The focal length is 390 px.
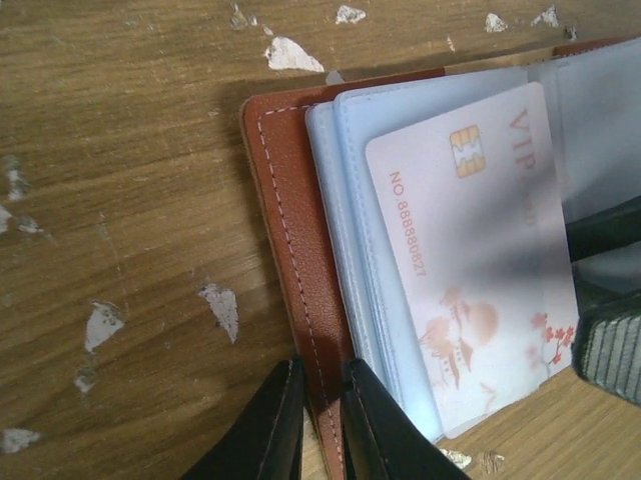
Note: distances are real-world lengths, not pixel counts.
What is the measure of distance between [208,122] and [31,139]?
0.032 m

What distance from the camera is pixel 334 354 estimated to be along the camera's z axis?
0.097 m

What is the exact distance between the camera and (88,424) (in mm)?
79

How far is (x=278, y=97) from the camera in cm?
8.3

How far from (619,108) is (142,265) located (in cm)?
14.7

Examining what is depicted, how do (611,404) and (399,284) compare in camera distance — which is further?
(611,404)

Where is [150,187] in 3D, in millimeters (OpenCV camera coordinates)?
(-34, -11, 79)

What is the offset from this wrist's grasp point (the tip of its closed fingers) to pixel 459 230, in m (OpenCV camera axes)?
(0.034, -0.038, 0.003)

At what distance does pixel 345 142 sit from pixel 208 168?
30mm

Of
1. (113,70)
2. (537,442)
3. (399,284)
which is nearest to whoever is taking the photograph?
(113,70)

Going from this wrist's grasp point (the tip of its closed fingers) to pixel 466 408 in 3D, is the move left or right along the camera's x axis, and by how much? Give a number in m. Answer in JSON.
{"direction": "right", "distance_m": 0.040}

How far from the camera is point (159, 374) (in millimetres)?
84

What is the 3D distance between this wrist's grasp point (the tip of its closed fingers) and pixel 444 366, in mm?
33

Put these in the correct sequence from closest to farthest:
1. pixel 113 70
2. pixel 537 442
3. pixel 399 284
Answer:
pixel 113 70, pixel 399 284, pixel 537 442

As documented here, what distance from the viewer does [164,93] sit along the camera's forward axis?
78mm

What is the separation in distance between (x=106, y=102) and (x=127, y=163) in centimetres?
1.2

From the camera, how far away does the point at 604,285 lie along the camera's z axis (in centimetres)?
12.1

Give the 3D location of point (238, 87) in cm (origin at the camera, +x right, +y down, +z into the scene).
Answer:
(-1.7, -3.4, 8.4)

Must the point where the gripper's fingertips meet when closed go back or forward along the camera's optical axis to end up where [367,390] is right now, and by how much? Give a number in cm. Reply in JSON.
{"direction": "back", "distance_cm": 2.0}

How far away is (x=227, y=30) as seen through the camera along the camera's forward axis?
0.082m

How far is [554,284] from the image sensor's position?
11.3 cm

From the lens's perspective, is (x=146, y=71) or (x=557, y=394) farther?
(x=557, y=394)

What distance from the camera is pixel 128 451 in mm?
83

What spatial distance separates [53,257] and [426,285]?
8.1cm

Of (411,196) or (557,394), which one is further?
(557,394)

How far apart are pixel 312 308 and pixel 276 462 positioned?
0.035 metres

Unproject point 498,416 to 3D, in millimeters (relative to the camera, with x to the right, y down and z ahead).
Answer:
(61, 59, 134)
